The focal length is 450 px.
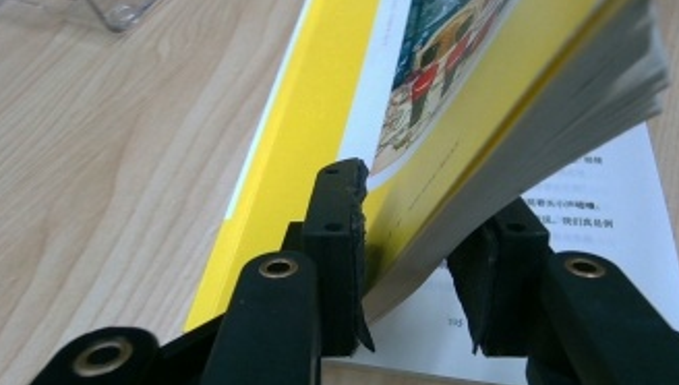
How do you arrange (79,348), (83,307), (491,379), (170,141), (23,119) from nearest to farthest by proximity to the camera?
1. (79,348)
2. (491,379)
3. (83,307)
4. (170,141)
5. (23,119)

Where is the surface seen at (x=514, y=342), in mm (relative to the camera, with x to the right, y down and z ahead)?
(33, 28, 81)

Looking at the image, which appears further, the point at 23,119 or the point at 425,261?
the point at 23,119

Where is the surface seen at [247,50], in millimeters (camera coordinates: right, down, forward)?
(-44, -69, 226)

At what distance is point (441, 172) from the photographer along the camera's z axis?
0.077m

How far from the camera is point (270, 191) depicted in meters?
0.173

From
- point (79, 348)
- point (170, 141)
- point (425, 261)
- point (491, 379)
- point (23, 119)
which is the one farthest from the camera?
point (23, 119)

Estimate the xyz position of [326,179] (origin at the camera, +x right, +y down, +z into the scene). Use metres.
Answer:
(-0.003, -0.003, 0.102)

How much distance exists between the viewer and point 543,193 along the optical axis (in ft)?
0.507

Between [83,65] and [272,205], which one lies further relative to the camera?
[83,65]

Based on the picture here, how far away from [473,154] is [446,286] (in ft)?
0.277

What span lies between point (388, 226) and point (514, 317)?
32mm

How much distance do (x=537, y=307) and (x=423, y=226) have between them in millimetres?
25

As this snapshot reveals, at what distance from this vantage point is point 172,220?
0.172m

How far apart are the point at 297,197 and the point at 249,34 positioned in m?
0.108

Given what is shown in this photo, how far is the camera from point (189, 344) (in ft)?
0.231

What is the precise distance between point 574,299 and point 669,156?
13.1 centimetres

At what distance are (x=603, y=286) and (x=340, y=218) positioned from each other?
46mm

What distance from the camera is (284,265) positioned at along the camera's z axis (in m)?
0.078

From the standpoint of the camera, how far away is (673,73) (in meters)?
0.180

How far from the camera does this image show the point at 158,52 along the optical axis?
0.768 feet

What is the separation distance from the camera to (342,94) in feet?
0.649
